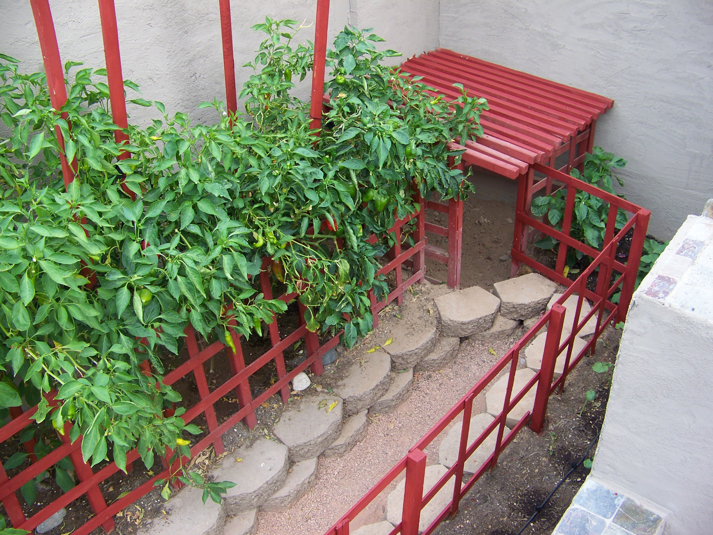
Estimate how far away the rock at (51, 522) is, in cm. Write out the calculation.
Opposite edges: (37, 532), (66, 511)
Actual span ≈ 12.1 cm
Span in the image = sqrt((66 - 37)^2 + (532 - 511)^2) = 36 px
Focal length ≈ 740 px
Distance from the camera = focal length * actual span / span in the image = 740 * 12.1 / 36 = 248.7 cm
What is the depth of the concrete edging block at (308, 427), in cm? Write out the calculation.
Opposite edges: (284, 443), (342, 400)
Actual span ≈ 29.1 cm
Span in the image = sqrt((342 - 284)^2 + (443 - 400)^2) = 72 px
Distance from the camera = focal length * actual span / span in the image = 740 * 29.1 / 72 = 299.1 cm
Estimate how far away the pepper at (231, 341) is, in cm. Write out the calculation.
Opposite edges: (226, 329), (234, 354)
Actual span ≈ 8.9 cm
Span in the image = sqrt((234 - 226)^2 + (354 - 329)^2) = 26 px
Distance from the camera = focal length * actual span / span in the image = 740 * 8.9 / 26 = 253.3 cm
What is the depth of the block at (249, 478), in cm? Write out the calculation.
Opposite edges: (213, 480), (284, 445)
Actual span ≈ 28.9 cm
Span in the image = sqrt((284 - 213)^2 + (480 - 445)^2) = 79 px
Distance from the camera = focal length * actual span / span in the image = 740 * 28.9 / 79 = 270.7 cm
